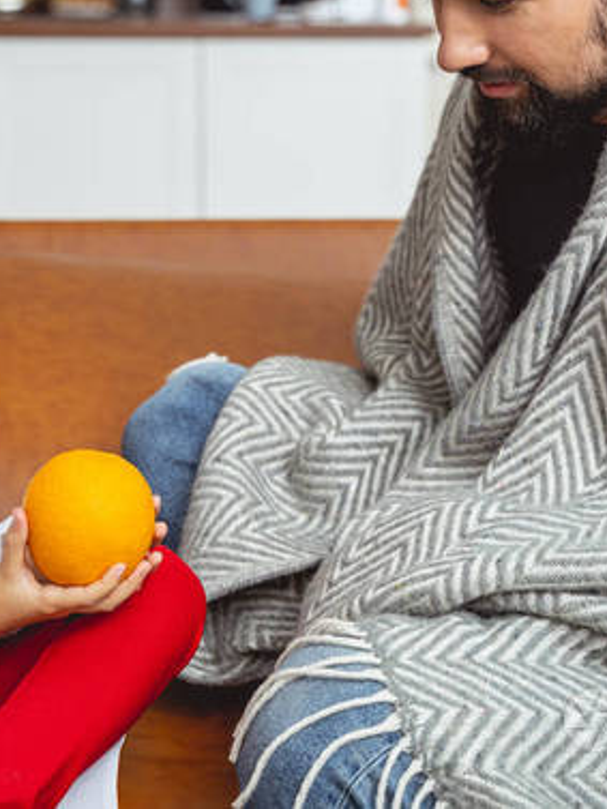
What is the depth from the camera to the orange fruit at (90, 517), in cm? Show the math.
Opposite edges: (84, 448), (84, 587)
Physical size parallel to the image plane: about 9.8 cm
Size in pixels = 587 - 448 = 139 px
Focal length: about 1490 px
Depth = focal length * physical size / size in pixels = 1490 * 9.8 / 139 = 105.1 cm
